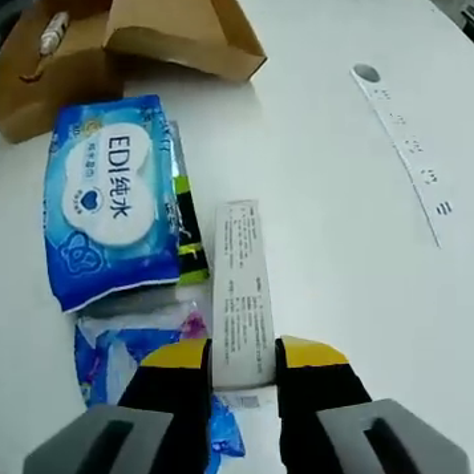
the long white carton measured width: 27mm
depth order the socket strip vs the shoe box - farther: the socket strip
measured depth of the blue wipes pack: 183mm
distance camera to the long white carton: 134mm
